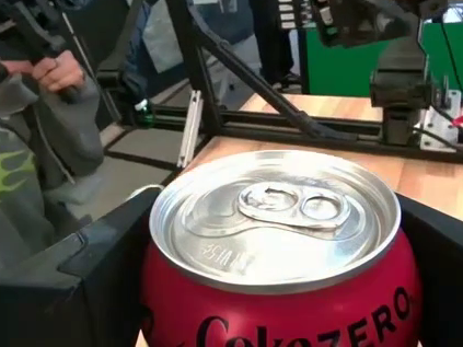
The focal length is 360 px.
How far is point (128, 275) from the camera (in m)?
0.078
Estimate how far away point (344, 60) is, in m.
1.597
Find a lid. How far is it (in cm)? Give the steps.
Location: (274, 221)
Endpoints: (150, 222), (400, 222)
Apparent span = 400 - 150 = 250 px
Real span: about 5.4 cm
Distance from the camera = focal length * real span / apparent span = 360 * 5.4 / 250 = 7.8 cm
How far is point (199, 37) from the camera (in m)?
0.627
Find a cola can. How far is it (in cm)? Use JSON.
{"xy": [281, 268], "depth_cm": 6.8}
